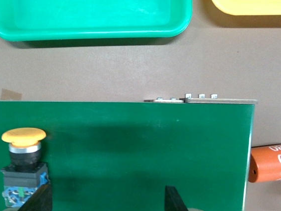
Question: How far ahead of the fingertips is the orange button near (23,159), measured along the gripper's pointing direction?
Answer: approximately 2.6 centimetres

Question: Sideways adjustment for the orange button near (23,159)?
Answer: 8.6 centimetres left

